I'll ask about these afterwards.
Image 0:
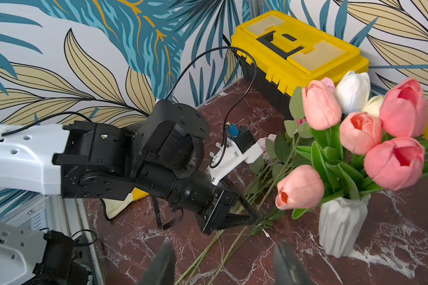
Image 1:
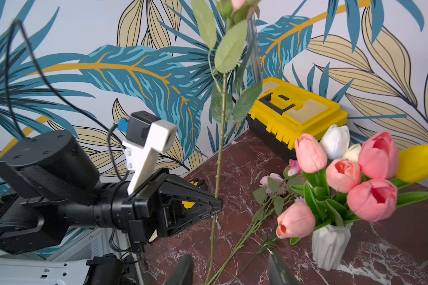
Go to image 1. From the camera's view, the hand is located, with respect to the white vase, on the left.
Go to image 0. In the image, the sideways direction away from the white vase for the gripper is left.
